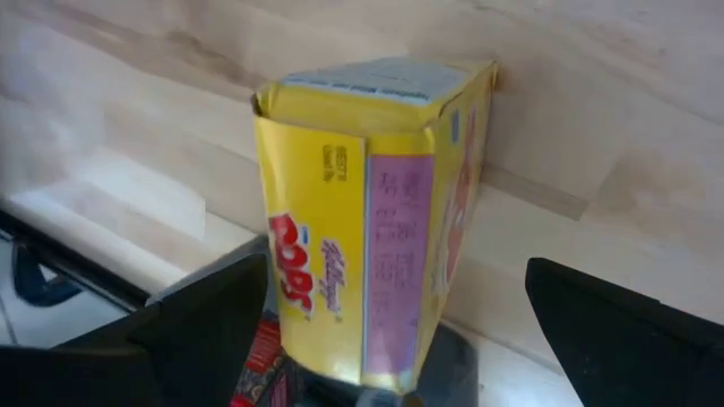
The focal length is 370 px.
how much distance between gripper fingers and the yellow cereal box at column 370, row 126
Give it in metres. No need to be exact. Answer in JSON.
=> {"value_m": 0.06}
